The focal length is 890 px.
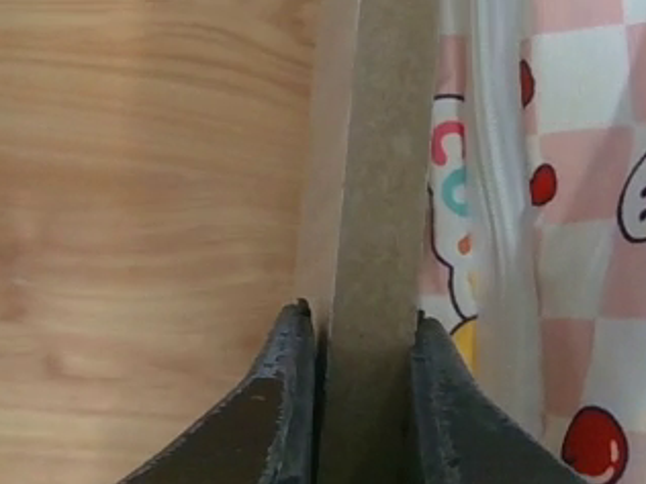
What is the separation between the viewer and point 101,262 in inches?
10.59

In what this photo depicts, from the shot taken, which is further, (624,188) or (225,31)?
(225,31)

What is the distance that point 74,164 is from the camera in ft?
0.885

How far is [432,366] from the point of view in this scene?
4.59 inches

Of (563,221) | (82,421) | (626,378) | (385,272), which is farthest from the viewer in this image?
(82,421)

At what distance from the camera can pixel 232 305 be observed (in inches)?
10.70

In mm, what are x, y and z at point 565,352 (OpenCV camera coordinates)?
(54, 25, 194)

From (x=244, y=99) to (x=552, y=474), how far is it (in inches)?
8.19

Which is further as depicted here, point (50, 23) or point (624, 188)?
point (50, 23)

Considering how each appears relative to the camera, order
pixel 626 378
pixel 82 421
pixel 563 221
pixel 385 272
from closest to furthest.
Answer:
1. pixel 385 272
2. pixel 626 378
3. pixel 563 221
4. pixel 82 421

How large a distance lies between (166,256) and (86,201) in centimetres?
2.9

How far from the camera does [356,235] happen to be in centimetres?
12.2

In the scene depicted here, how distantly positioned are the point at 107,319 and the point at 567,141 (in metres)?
0.145

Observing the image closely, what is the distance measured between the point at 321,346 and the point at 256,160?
156 millimetres

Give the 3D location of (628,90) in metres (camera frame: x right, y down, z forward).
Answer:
(0.071, -0.035, 0.202)

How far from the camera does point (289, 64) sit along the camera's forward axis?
0.908 ft

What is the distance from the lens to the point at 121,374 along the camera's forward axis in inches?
10.55

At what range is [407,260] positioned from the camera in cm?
12.4

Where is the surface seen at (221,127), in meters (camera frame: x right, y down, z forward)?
(-0.031, -0.035, 0.274)

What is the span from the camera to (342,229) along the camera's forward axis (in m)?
0.122

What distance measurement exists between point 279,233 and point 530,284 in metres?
0.093

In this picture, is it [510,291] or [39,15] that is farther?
[39,15]
